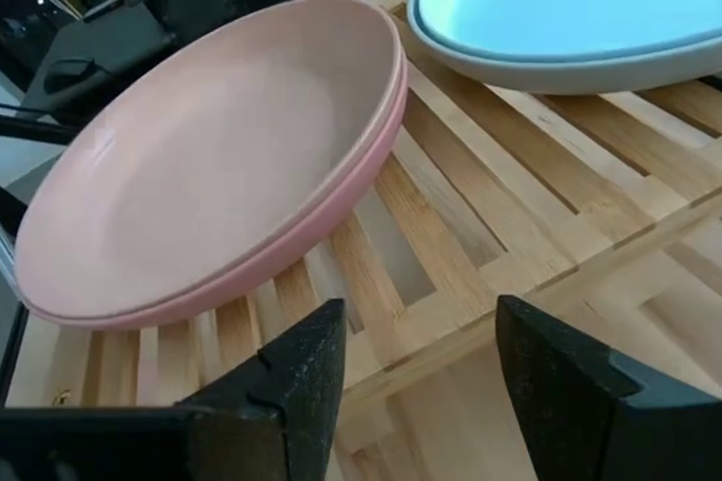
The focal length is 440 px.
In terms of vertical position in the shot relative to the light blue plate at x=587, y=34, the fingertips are further down.
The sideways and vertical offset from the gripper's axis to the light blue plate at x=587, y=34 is 8.0 cm to the right and 7.5 cm up.
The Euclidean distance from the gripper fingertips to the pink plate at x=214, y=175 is 14.7 cm.
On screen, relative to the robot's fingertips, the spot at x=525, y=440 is lower.
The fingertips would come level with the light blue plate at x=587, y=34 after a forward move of 11.2 cm.
